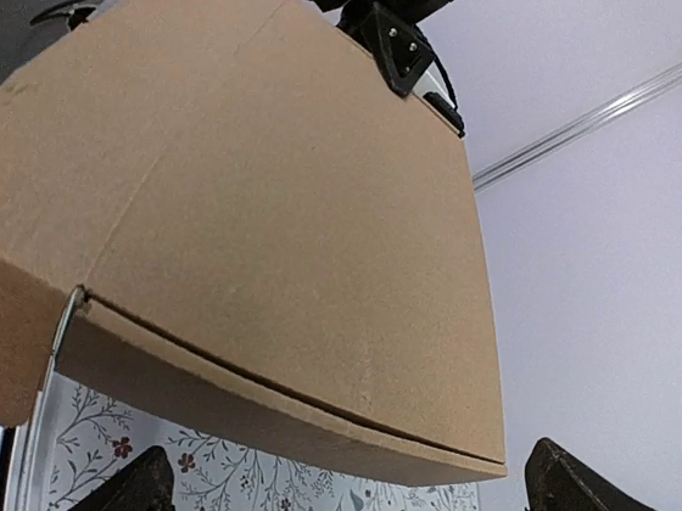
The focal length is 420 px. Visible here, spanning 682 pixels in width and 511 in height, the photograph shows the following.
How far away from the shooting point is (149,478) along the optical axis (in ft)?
0.264

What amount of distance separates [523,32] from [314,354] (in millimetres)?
787

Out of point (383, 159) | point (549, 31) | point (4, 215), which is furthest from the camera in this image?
point (549, 31)

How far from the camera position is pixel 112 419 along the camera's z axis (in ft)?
0.968

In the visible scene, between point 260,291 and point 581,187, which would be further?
point 581,187

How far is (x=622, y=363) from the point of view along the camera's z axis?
0.590m

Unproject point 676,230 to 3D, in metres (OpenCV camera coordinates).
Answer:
(0.623, -0.048, 0.597)

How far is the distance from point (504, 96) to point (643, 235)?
0.403 meters

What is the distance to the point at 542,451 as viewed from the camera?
86 mm

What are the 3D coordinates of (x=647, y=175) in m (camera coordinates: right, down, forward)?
(0.621, -0.163, 0.675)

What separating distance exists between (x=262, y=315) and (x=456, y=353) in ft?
0.317

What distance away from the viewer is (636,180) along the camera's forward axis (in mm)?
690

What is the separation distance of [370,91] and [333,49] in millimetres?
36

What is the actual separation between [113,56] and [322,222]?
96 millimetres

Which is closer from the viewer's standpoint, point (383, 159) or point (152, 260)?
point (152, 260)

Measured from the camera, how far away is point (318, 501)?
1.352ft

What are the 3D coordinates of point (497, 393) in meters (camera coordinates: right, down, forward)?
(0.075, 0.067, 0.183)

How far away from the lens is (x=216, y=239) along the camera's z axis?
4.50 inches

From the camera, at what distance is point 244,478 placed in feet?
1.189

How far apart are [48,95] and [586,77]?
94.8 centimetres

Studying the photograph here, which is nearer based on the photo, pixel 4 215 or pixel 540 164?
pixel 4 215

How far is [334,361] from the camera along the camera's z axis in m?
0.124

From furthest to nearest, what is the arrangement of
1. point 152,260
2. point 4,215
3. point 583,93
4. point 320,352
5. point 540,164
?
point 540,164, point 583,93, point 320,352, point 152,260, point 4,215
